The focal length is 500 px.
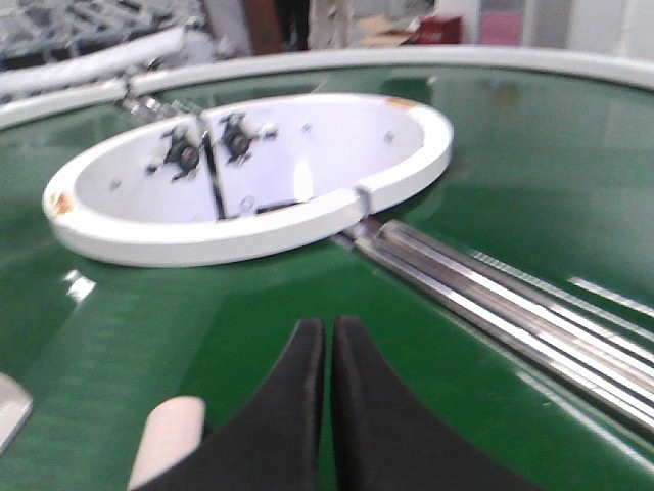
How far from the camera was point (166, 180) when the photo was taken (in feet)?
3.280

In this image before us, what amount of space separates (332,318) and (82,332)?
24.9cm

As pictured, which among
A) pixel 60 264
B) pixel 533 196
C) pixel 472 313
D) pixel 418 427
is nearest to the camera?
pixel 418 427

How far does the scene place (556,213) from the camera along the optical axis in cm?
62.7

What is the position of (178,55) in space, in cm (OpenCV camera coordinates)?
(-54.0, -63.2, 186.3)

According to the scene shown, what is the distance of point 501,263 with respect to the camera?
0.543 meters

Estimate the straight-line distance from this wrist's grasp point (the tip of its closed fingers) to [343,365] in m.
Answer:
0.017

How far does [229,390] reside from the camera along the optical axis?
0.417 m

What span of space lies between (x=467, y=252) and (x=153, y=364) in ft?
1.142

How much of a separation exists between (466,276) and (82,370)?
37.9 centimetres

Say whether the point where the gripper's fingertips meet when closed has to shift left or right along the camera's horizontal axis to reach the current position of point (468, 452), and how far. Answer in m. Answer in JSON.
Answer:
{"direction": "right", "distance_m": 0.021}

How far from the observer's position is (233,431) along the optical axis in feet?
0.257

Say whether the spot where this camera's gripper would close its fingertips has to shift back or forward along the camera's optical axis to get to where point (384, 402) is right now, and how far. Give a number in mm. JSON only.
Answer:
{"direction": "back", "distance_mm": 32}

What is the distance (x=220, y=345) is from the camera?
1.533ft

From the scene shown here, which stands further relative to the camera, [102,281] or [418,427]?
[102,281]

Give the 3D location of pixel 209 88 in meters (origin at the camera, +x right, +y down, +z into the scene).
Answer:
(-0.334, -0.403, 1.463)

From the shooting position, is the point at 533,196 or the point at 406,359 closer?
the point at 406,359

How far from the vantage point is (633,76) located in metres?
1.082

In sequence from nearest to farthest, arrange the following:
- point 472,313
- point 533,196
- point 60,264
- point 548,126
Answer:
point 472,313
point 60,264
point 533,196
point 548,126

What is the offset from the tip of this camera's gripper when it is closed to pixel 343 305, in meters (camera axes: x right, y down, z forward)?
(0.018, 0.046, 0.380)

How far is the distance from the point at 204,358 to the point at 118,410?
0.261 feet

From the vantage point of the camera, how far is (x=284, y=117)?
3.573 ft

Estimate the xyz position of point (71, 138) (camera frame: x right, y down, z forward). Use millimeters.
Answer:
(-559, -197, 1119)

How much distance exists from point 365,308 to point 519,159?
1.437ft

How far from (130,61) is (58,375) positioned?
63.32 inches

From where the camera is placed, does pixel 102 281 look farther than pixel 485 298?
Yes

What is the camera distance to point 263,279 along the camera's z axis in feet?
1.813
